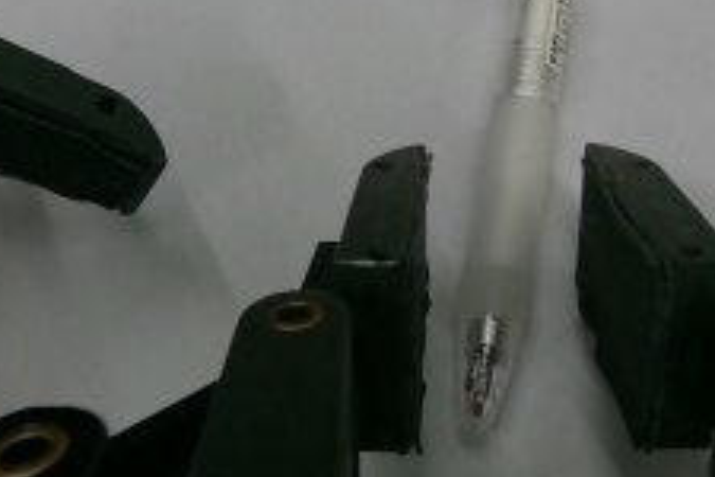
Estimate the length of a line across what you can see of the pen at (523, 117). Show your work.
True size ≈ 1.1 cm
Endpoints: (495, 113), (558, 122)
Size in pixels = √((558 - 495)² + (122 - 113)²) = 64 px
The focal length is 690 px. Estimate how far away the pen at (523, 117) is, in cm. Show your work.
Depth = focal length · true size / size in pixels = 690 · 1.1 / 64 = 11.9 cm
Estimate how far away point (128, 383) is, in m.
0.114
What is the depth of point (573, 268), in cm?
11.2
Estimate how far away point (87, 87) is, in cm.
10.3
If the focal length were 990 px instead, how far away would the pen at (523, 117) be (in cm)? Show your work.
Depth = focal length · true size / size in pixels = 990 · 1.1 / 64 = 17.0 cm
